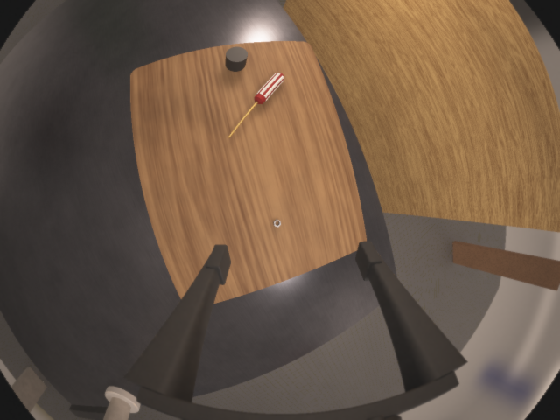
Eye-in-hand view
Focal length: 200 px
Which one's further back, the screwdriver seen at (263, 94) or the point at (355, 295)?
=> the point at (355, 295)
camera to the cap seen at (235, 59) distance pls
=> approx. 23 cm
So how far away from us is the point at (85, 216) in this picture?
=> approx. 21 cm
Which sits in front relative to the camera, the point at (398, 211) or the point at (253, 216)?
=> the point at (253, 216)
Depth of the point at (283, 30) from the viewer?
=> approx. 27 cm
